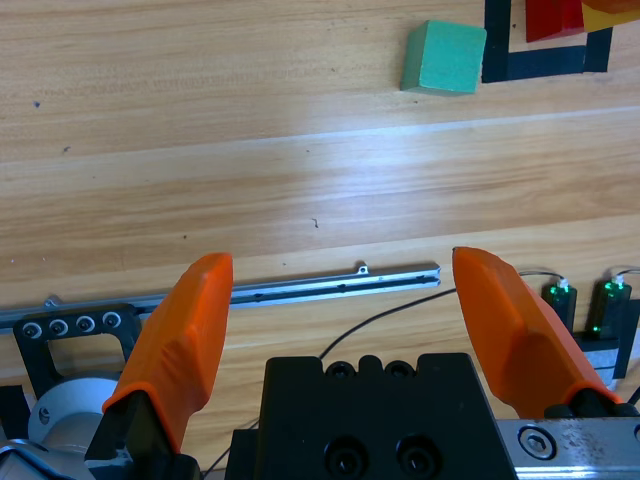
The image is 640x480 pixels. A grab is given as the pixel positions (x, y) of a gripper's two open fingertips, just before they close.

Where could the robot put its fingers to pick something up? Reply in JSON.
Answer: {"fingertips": [[402, 104], [468, 23]]}

